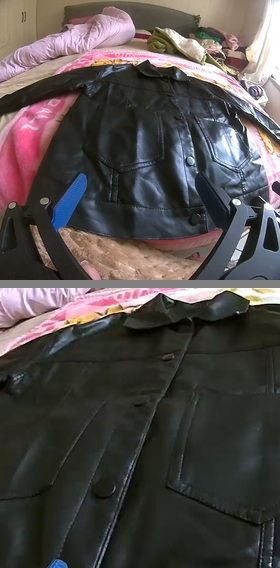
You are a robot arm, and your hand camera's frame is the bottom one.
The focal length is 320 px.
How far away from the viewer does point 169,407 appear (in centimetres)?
29.5

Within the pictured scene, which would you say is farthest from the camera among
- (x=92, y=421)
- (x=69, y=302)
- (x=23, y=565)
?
(x=69, y=302)

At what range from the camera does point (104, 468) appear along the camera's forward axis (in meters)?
0.25

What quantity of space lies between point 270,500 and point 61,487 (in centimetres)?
15.4

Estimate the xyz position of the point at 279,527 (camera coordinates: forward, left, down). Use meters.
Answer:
(0.168, -0.080, 0.057)

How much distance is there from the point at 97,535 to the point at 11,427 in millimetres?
192

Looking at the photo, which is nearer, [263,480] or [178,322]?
[263,480]

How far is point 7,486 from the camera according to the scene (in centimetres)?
26.0

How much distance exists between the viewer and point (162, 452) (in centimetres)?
24.6

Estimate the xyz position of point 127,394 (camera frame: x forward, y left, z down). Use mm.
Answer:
(346, 14, -36)

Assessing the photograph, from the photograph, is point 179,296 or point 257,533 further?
point 179,296

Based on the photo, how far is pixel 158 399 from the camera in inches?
12.29

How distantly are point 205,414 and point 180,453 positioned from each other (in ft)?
0.17

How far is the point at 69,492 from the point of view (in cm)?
23.8

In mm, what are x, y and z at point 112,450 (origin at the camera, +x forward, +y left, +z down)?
(264, 23, 18)

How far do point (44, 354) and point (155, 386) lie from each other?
0.24m

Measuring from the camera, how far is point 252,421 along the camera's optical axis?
25.0 centimetres

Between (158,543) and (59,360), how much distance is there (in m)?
0.35

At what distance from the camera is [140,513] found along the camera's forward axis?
20.8 centimetres

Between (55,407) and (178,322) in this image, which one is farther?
(178,322)

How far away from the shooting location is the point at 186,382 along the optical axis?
34.4cm

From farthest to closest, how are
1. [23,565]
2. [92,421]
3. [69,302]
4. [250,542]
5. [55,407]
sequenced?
1. [69,302]
2. [55,407]
3. [92,421]
4. [23,565]
5. [250,542]

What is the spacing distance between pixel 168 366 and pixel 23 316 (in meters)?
0.76
